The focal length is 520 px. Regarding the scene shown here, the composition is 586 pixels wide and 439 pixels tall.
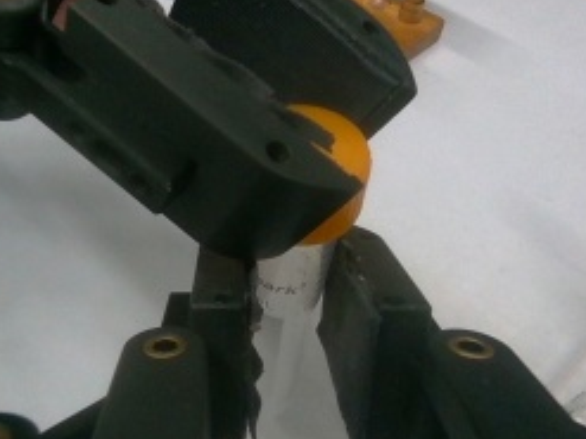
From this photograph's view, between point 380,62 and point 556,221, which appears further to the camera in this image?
point 556,221

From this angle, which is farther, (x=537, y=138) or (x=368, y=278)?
(x=537, y=138)

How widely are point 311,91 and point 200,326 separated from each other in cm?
4.3

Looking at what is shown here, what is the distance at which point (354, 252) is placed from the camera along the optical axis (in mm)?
93

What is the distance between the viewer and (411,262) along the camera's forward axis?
0.250m

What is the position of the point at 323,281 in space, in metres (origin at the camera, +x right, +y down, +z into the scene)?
(0.005, 0.011, 0.096)

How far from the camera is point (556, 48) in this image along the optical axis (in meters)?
0.366

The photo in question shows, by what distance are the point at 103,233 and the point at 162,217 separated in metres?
0.030

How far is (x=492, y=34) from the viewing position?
1.221 feet

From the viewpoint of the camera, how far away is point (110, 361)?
0.668 ft

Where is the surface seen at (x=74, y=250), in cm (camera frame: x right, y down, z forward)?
(-10.4, 1.5, 23.5)

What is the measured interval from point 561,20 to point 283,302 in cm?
38.1

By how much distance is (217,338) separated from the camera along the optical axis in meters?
0.075

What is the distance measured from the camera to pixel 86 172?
10.47 inches

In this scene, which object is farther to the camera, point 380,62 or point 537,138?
point 537,138

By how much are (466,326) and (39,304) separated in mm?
188

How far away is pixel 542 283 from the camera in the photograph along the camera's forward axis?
24.9 cm

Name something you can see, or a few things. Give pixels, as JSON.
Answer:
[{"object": "clear tube", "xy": [281, 288]}]
